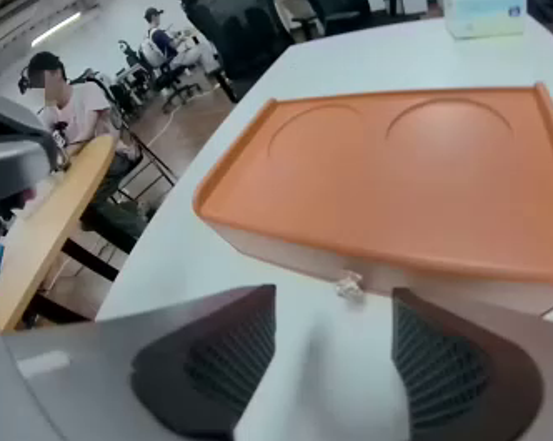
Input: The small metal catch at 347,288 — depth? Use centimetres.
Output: approx. 16.1 cm
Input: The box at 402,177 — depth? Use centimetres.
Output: approx. 13.5 cm
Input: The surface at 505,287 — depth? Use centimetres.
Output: approx. 8.7 cm
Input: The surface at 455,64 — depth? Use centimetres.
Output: approx. 26.7 cm
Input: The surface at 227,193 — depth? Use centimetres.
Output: approx. 20.7 cm
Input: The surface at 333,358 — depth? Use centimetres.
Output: approx. 16.5 cm
